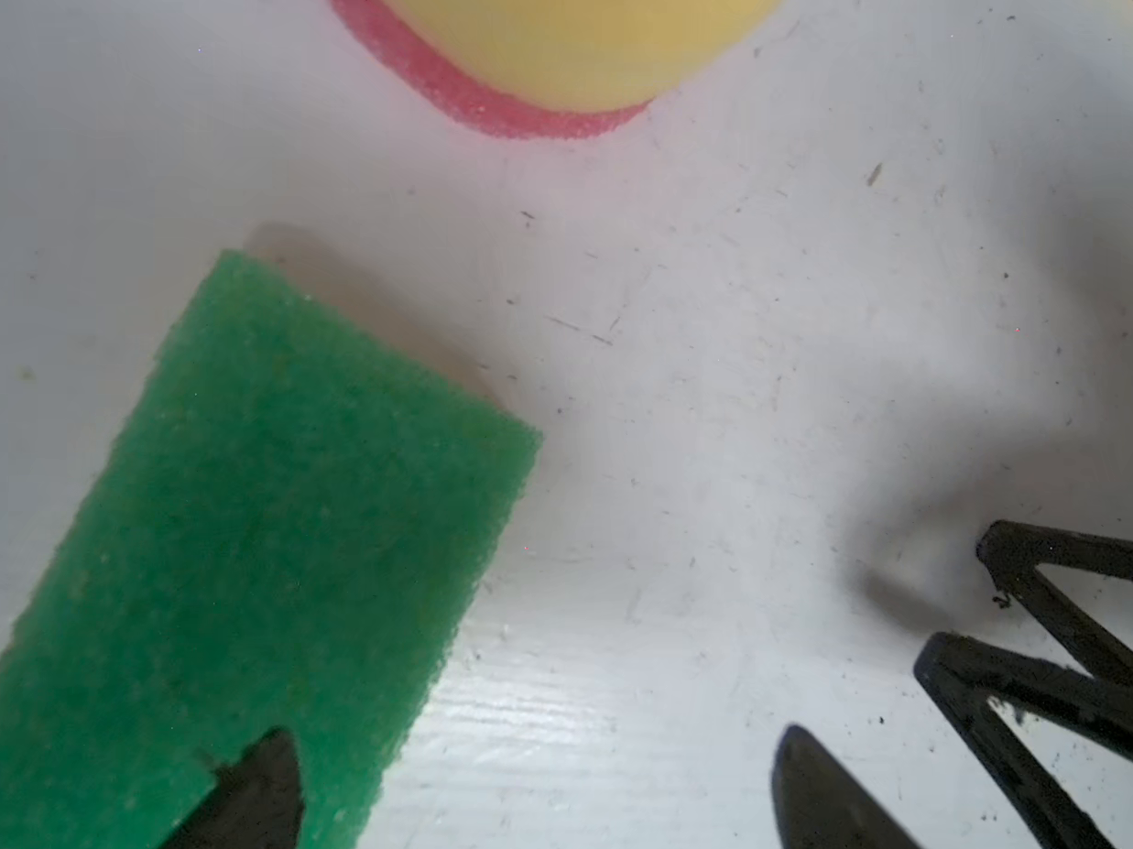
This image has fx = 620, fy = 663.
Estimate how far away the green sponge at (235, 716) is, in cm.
10.5
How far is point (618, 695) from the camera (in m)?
0.16
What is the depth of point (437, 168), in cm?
13.4
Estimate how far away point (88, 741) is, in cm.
9.9
